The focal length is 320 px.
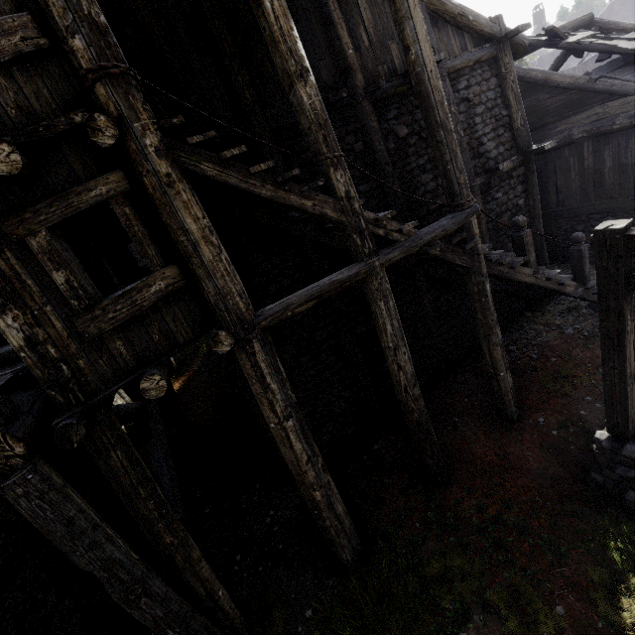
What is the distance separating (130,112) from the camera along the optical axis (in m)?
3.60

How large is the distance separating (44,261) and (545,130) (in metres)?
15.0

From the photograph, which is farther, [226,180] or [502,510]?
[502,510]

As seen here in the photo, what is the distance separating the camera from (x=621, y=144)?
9719 millimetres

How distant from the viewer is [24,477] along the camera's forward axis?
3473 millimetres

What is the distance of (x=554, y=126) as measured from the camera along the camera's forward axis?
1109cm

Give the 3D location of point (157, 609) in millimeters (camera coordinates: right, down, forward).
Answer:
(-2113, 3854, 4188)

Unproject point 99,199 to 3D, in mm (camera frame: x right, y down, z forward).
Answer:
(-2560, -1382, 3732)

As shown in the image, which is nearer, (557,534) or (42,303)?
(42,303)

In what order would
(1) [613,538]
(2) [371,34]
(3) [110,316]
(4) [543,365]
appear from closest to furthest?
(3) [110,316], (1) [613,538], (2) [371,34], (4) [543,365]

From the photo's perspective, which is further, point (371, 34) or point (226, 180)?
point (371, 34)

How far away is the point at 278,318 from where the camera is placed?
15.4 ft

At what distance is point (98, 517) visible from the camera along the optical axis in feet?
13.1

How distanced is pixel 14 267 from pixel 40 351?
0.98 meters

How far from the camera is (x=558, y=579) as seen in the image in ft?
15.9

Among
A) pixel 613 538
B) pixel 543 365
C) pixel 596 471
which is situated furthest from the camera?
pixel 543 365

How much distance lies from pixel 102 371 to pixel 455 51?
10363 millimetres

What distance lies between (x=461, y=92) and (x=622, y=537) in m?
9.72

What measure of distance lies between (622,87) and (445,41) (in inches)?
234

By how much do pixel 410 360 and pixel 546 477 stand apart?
365cm

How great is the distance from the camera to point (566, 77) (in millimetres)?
10180

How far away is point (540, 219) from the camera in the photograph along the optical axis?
10016 millimetres

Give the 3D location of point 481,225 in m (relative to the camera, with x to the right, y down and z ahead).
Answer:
(4.61, -2.57, 8.91)
